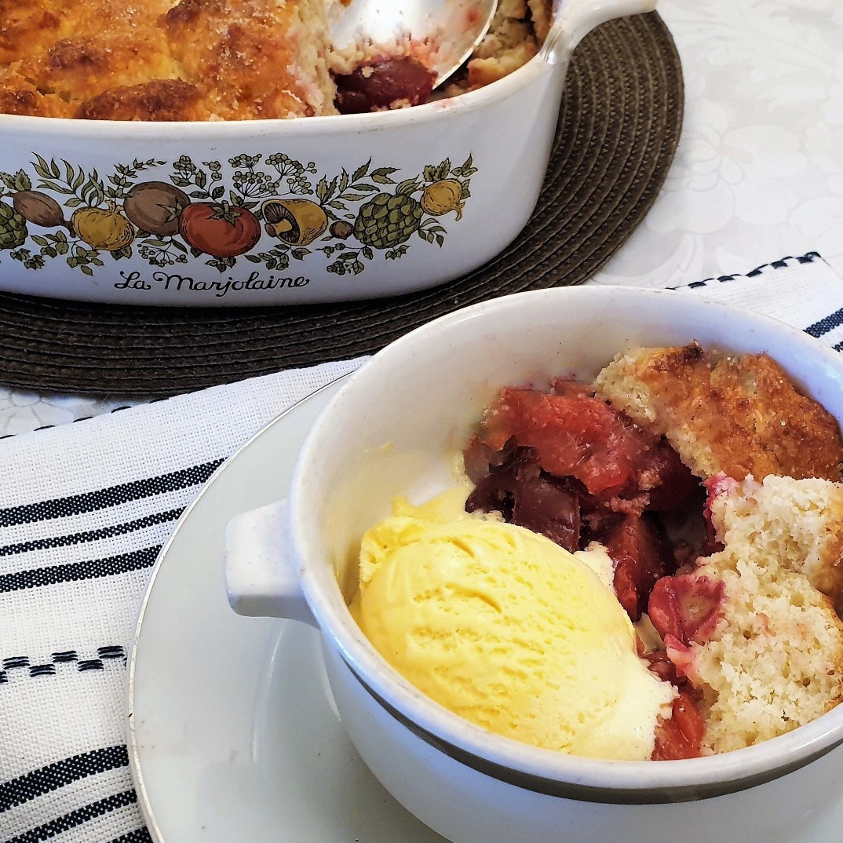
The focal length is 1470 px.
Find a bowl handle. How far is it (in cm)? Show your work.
Location: (264, 565)
Edge pixels: (249, 511), (277, 617)
Size in pixels = √((277 - 249)² + (617 - 511)²) = 110 px
Real size ≈ 2.0 cm
Depth = focal length × real size / size in pixels = 1470 × 2.0 / 110 = 26.7 cm
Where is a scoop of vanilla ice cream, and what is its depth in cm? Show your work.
Location: (507, 631)
Edge pixels: (366, 535), (654, 730)
Size in pixels = √((654 - 366)² + (730 - 535)²) = 348 px
Real size ≈ 6.6 cm
Depth = focal length × real size / size in pixels = 1470 × 6.6 / 348 = 27.9 cm
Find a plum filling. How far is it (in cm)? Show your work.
Location: (608, 507)
Edge pixels: (518, 388), (698, 753)
Size in pixels = √((698 - 518)² + (753 - 388)²) = 407 px
Real size ≈ 8.8 cm
Depth = focal length × real size / size in pixels = 1470 × 8.8 / 407 = 31.8 cm
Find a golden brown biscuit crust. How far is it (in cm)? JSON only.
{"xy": [726, 413], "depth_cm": 30.8}
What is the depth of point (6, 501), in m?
0.355
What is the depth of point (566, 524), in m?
0.315
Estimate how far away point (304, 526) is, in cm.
27.3
